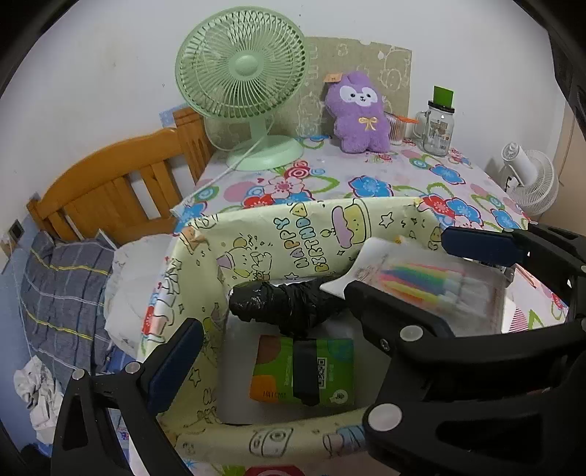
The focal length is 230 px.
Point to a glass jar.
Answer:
(438, 126)

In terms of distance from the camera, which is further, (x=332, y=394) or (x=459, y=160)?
(x=459, y=160)

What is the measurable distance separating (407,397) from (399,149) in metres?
0.569

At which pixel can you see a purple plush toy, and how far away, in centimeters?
(359, 114), 40.0 centimeters

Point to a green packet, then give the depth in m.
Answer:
(304,370), 0.142 m

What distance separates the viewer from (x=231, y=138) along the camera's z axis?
1.711 feet

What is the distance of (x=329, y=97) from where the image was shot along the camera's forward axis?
0.415 meters

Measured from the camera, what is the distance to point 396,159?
1.413 feet

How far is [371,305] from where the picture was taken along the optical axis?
0.082 meters

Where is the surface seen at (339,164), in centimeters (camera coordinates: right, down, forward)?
(8.6, -18.0, 41.3)

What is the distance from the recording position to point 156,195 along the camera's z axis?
577 millimetres

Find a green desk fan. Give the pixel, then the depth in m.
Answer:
(245, 84), 0.260 m

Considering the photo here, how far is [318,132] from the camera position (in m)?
0.540

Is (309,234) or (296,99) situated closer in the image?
(309,234)

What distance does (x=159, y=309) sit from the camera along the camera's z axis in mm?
109

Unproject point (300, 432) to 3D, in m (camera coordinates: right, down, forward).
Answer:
(0.002, 0.071, 0.070)

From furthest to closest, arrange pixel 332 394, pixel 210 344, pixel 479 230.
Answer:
pixel 210 344 > pixel 332 394 > pixel 479 230

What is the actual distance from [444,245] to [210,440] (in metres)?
0.168

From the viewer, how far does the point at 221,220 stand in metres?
0.161

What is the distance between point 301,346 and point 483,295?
4.92 inches

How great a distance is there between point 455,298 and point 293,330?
4.70 inches
